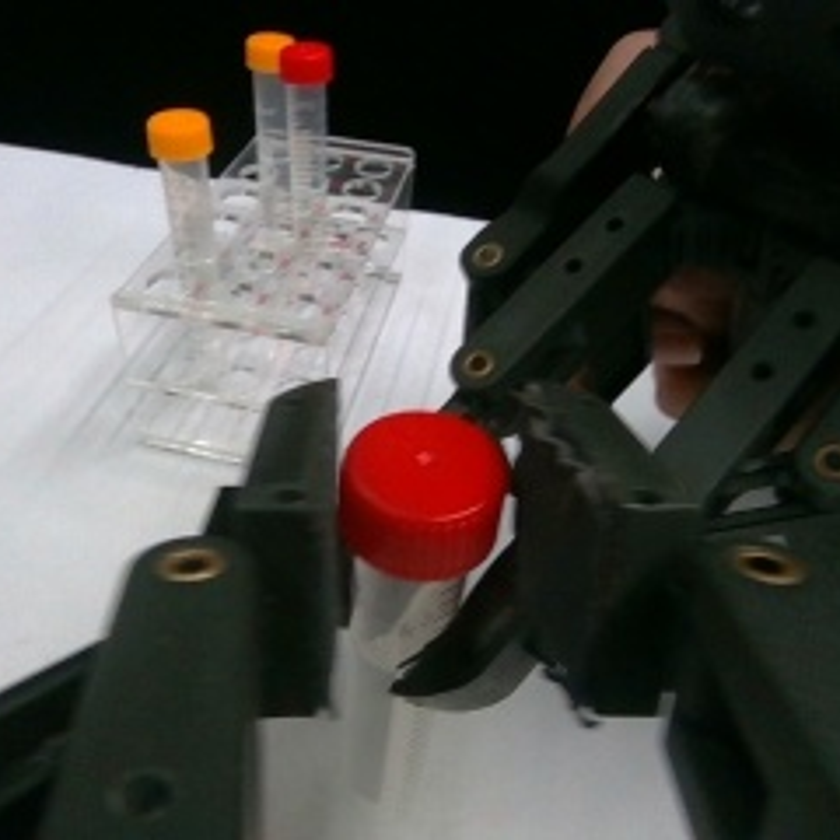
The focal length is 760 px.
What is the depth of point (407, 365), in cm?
36.3
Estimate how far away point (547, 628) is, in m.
0.084
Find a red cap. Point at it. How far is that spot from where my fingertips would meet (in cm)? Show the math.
Where the fingertips would meet: at (429, 465), depth ≈ 11.2 cm
Red cap: at (425, 470), depth ≈ 10.1 cm
Forward = object depth - fingertip depth = 10.1 - 11.2 = -1.1 cm
Right of the fingertips ≈ -0.2 cm
Down from the fingertips ≈ 0.0 cm
Total distance = √(forward² + right² + down²) = √((-1.1)² + (-0.2)² + 0.0²) = 1.1 cm
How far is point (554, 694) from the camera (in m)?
0.241
